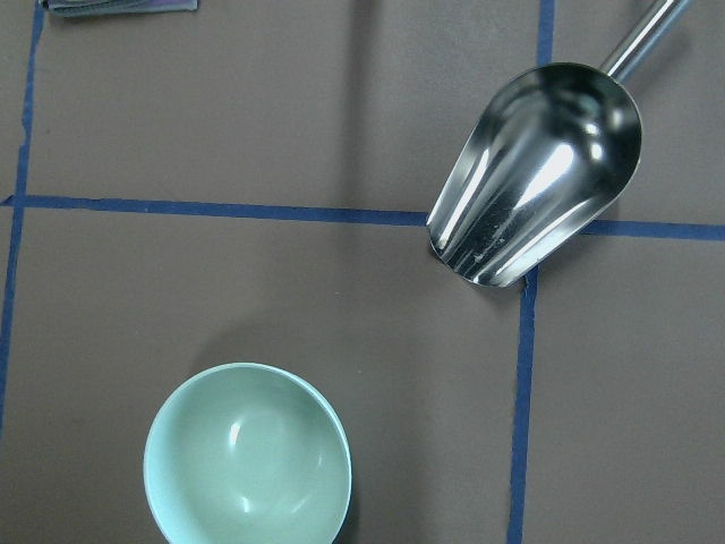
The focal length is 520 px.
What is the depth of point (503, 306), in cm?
36.0
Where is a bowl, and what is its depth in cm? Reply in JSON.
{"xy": [247, 465], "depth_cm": 38.5}
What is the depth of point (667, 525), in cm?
33.6
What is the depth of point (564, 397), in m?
0.35
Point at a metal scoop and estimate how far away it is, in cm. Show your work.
Location: (549, 155)
Endpoints: (520, 76), (618, 195)
Apparent size = sqrt((618 - 520)^2 + (195 - 76)^2) = 154 px
Actual size ≈ 9.4 cm
Depth = focal length * actual size / apparent size = 520 * 9.4 / 154 = 31.7 cm
